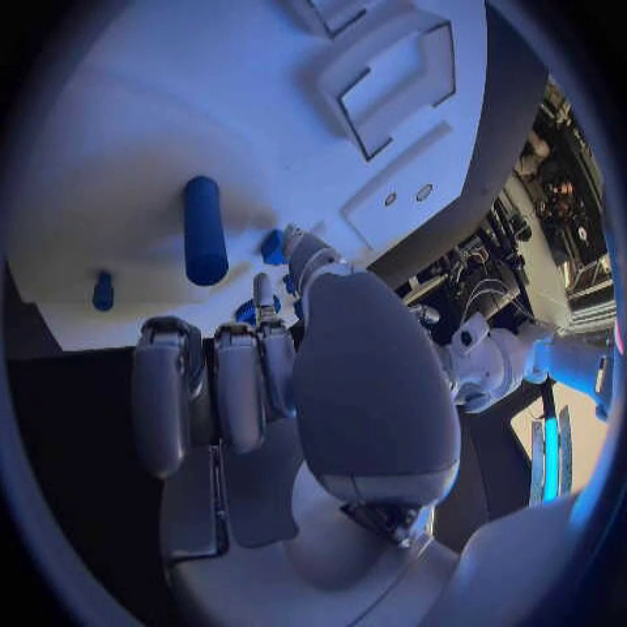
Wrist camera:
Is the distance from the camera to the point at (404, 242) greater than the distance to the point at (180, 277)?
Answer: yes
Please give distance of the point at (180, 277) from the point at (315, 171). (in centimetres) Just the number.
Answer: 10.8
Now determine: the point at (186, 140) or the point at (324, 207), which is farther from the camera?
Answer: point at (324, 207)
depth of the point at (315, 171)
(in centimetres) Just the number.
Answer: 9.6
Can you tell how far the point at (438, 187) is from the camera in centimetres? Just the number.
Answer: 14.5
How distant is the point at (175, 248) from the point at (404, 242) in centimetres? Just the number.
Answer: 29.7
